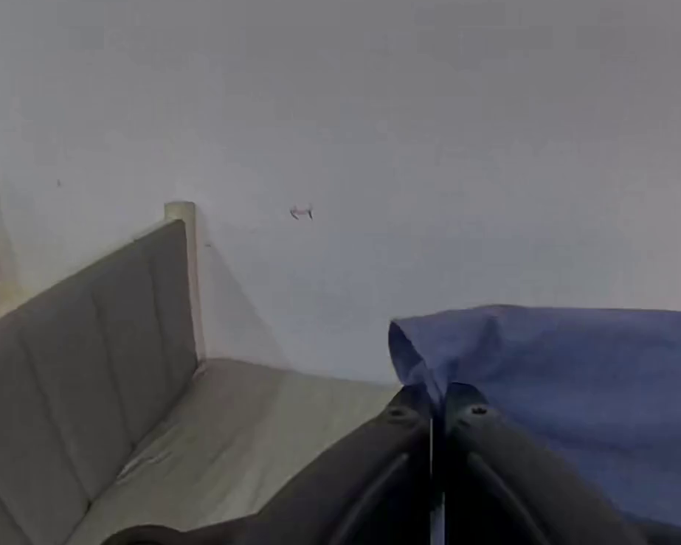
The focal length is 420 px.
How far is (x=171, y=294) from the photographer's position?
857 millimetres

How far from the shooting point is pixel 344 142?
2.643 feet

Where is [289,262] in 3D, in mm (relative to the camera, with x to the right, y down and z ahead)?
(-113, -21, 927)

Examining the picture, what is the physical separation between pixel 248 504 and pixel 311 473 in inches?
27.31

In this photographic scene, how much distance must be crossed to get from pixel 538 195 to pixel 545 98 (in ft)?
0.65

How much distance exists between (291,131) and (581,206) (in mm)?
618

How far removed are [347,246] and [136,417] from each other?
555 mm

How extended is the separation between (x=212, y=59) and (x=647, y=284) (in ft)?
3.57

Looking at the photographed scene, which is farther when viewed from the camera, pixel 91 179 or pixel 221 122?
pixel 91 179

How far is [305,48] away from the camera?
75.0cm

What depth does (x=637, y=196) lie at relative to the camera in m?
0.71

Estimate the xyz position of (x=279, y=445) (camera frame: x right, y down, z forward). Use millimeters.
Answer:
(-129, 338, 792)

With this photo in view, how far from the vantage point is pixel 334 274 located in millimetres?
917

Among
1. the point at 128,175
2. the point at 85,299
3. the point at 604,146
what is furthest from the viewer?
the point at 128,175

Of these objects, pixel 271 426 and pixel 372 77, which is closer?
pixel 372 77

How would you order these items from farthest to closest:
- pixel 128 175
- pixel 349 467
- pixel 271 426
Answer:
pixel 128 175 > pixel 271 426 > pixel 349 467

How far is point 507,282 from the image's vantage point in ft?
2.77

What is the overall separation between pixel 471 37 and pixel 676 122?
477 mm

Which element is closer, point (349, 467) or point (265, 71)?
point (349, 467)

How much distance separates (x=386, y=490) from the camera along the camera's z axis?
75mm

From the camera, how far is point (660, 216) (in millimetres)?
714

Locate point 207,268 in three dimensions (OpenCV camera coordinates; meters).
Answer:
(-0.316, -0.003, 0.979)

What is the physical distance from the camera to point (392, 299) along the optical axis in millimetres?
910
